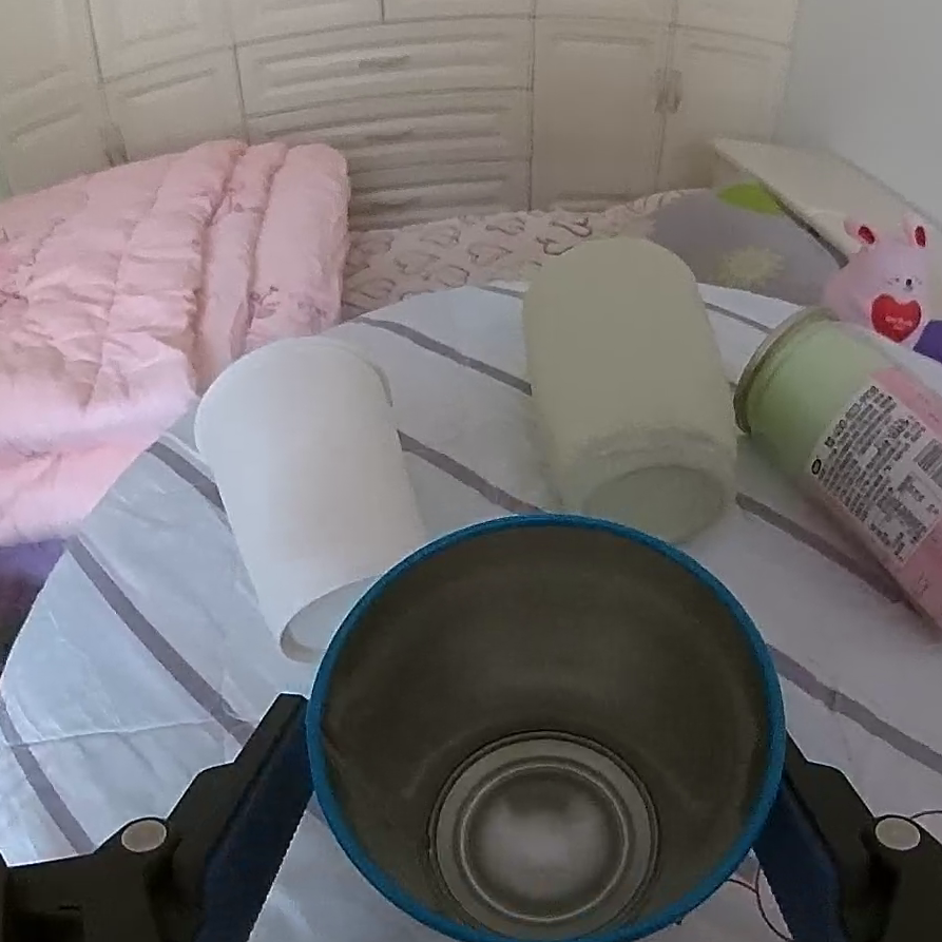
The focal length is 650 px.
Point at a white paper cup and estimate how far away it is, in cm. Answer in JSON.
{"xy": [298, 440], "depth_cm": 18.5}
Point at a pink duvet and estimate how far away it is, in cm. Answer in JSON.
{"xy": [75, 315], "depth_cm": 66.2}
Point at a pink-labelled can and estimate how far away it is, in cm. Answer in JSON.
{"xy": [837, 416], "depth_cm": 21.3}
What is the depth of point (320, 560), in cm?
17.0
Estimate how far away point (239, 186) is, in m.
0.99
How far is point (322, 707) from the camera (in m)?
0.09
